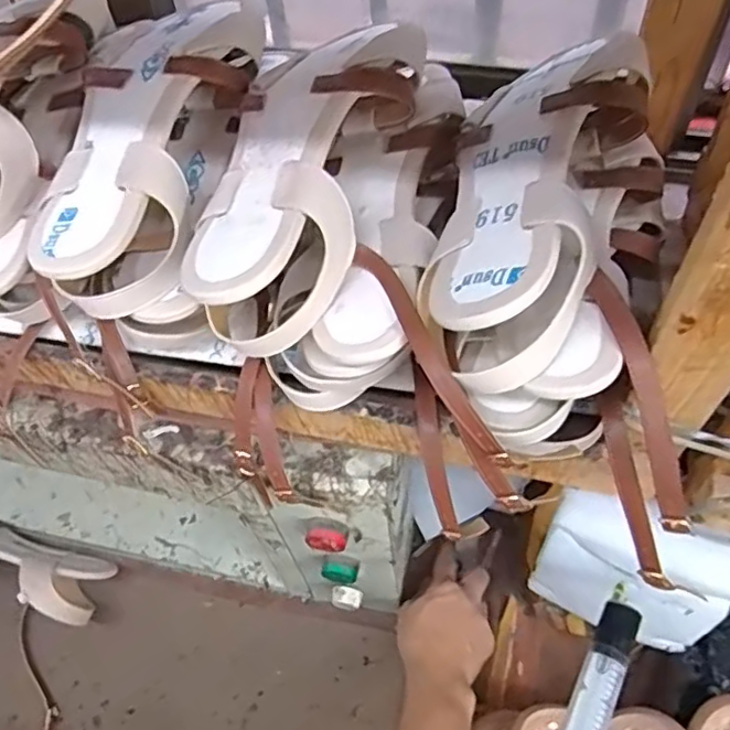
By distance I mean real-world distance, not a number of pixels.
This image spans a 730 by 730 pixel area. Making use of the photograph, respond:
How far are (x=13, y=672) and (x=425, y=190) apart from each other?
0.573m

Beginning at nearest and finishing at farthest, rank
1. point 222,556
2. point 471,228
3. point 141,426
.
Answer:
point 471,228
point 141,426
point 222,556

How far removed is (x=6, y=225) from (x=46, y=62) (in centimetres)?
12.6

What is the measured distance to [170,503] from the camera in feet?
2.289

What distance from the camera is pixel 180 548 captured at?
67.2 centimetres

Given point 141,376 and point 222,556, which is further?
point 222,556

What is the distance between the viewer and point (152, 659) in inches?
24.43

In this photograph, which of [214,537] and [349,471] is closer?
[349,471]

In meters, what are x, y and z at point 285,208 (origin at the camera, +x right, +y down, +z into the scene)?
(-0.037, -0.071, 0.306)

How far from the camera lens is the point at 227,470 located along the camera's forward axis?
424mm

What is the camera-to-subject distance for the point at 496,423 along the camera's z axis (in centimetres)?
31.3

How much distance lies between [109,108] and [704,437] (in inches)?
13.54

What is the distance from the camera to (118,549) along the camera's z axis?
67.7cm

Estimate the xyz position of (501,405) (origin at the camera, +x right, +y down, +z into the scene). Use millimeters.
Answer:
(65, 19, 319)

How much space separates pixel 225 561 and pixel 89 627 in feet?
0.449

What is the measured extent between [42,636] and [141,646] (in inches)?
3.71

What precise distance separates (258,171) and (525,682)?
495mm

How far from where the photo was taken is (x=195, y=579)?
2.151ft

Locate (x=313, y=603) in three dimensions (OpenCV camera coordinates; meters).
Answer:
(-0.049, 0.229, 0.641)

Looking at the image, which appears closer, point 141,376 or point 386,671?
point 141,376

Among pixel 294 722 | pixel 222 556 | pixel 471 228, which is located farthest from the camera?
pixel 222 556

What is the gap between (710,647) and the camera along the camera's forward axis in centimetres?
55.3

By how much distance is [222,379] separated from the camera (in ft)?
1.277
